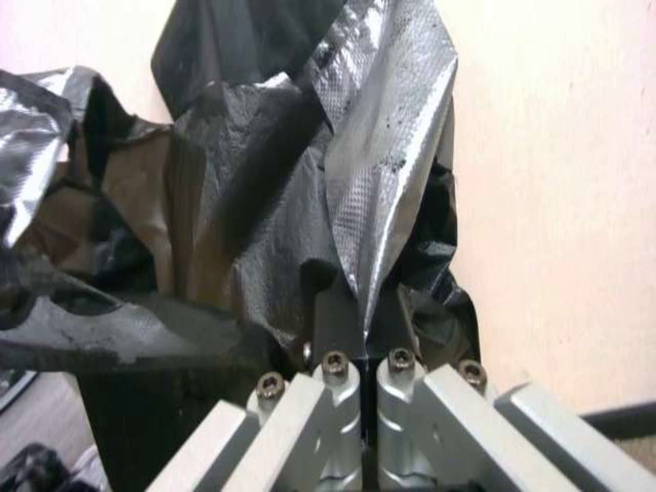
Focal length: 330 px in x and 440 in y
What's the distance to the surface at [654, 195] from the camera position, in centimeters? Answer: about 45.4 centimeters
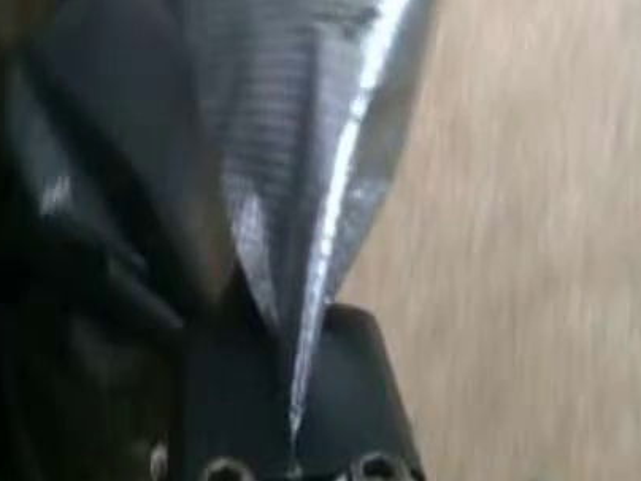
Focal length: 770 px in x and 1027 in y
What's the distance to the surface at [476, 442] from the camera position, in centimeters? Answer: about 40.4 centimeters
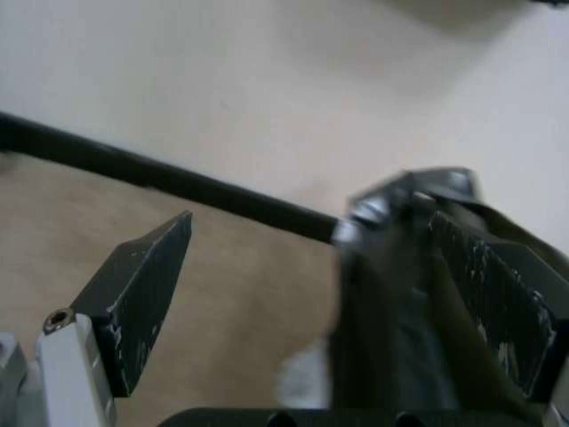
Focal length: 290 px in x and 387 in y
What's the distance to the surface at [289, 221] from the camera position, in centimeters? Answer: about 56.4 centimeters
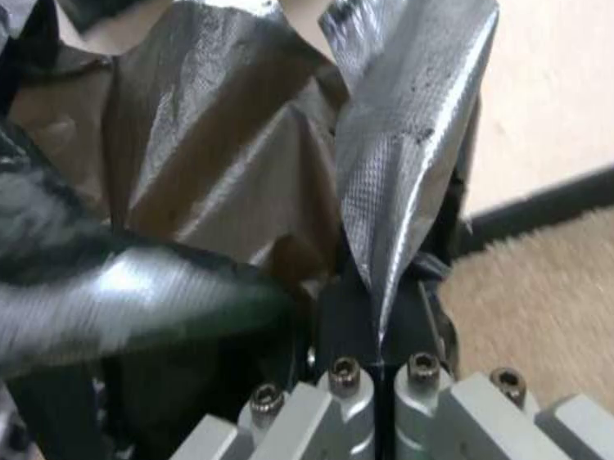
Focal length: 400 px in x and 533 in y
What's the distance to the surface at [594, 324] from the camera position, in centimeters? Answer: about 45.2 centimeters
